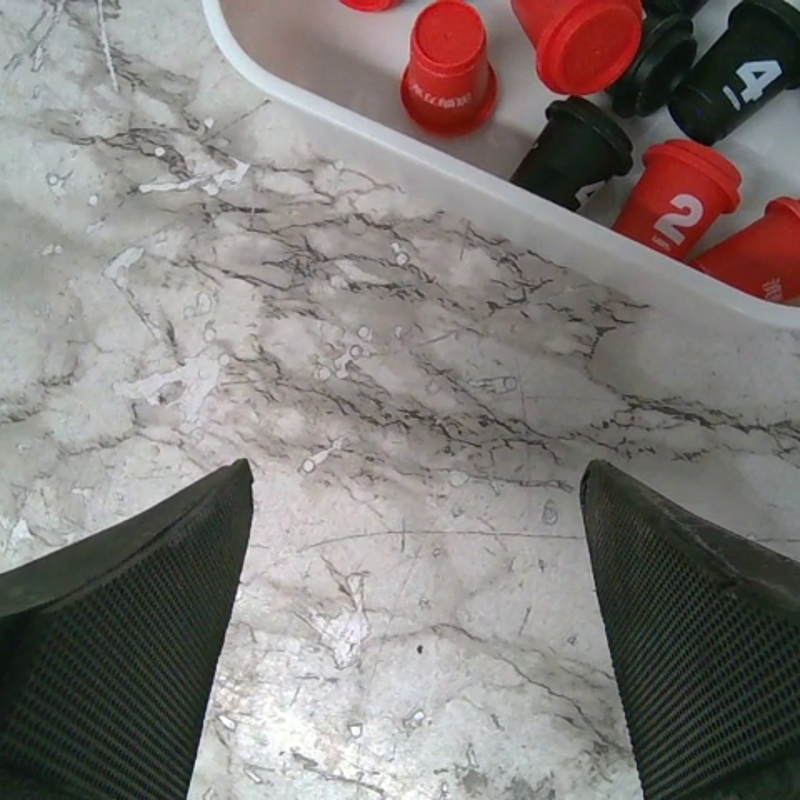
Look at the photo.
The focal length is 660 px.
Which way is the white basket at <329, 59> from the fingertips, left or right, and how far (cm)? Positive means right.
=> -3.4
how much further does the gripper need to advance to be level with the white basket at <329, 59>
In cm, please.
=> 19.3
